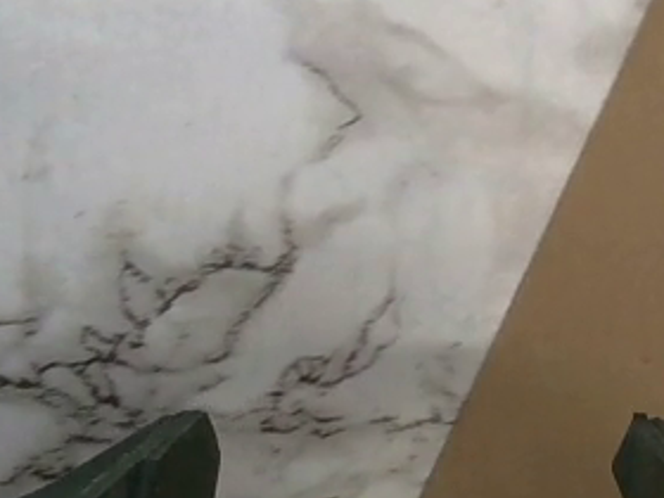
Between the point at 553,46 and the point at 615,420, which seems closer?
the point at 615,420

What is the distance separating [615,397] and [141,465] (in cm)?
8.7

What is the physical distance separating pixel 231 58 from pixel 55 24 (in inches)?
1.06

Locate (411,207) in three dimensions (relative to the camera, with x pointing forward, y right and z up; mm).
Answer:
(178, 15, 8)

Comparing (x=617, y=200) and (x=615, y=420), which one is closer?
(x=615, y=420)

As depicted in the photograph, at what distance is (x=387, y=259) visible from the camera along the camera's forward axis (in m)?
0.18

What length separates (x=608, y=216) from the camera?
7.14 inches

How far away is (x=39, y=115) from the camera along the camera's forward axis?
0.14 meters

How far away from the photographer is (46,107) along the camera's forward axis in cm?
14.2

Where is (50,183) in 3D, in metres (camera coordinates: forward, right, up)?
(0.145, -0.041, 0.009)

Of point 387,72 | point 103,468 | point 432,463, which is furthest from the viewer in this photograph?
point 432,463

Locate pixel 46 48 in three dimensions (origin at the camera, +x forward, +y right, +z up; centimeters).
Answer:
(14.1, -4.0, 2.8)

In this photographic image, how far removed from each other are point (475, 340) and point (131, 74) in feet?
0.29

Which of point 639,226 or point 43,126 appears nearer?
point 43,126

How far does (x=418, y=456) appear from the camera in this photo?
0.629ft

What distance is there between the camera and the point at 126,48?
0.479ft

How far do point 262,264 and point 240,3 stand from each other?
1.69 inches

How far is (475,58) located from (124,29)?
6.6 centimetres

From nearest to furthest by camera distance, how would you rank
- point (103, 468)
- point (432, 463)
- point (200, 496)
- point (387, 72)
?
point (103, 468) → point (200, 496) → point (387, 72) → point (432, 463)

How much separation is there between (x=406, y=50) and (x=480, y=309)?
5.5 centimetres

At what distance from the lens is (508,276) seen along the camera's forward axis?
194 mm

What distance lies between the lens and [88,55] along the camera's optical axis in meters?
0.14

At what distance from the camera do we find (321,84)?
0.16 m
